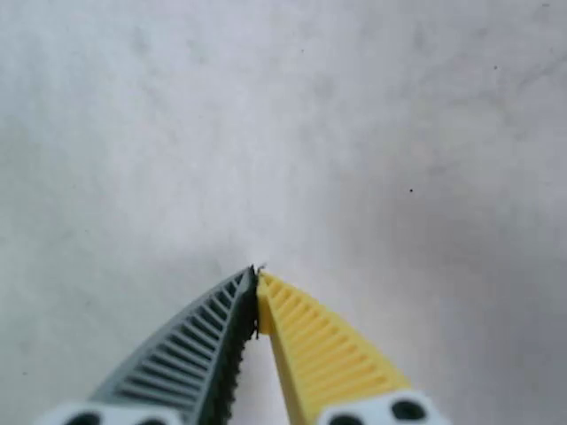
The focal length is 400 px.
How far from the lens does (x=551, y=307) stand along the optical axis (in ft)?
0.523

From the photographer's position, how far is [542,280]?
0.162 metres

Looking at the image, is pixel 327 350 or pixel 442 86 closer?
pixel 327 350

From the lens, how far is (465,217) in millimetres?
169

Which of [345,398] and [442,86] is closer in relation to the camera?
[345,398]

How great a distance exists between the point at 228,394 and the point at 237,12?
17.3cm

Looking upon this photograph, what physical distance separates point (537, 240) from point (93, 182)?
0.642 ft

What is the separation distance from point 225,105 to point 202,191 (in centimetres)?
4.2

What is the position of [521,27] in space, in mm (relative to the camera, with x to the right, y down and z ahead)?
(106, -84, 180)

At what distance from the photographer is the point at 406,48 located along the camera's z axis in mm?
184

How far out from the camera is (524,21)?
179mm

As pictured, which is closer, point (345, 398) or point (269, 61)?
point (345, 398)

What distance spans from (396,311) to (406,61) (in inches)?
4.39

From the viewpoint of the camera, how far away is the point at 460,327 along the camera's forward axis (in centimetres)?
16.1

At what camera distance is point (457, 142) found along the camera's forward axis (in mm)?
175

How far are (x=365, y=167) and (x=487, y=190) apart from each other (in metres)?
0.052

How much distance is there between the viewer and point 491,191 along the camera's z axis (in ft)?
0.555

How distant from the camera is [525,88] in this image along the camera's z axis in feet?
0.579

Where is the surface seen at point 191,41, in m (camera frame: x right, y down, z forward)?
(-0.045, -0.084, 0.196)

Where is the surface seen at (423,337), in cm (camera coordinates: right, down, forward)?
(5.6, 5.0, 16.1)

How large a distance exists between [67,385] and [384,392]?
0.477 ft
